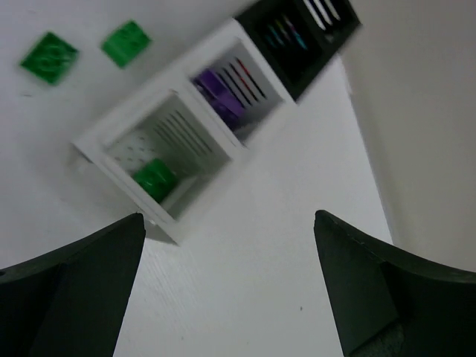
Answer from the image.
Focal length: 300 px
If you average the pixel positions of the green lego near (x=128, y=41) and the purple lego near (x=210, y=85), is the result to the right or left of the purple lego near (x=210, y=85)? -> left
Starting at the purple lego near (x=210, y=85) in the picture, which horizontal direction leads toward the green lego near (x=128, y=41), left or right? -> left
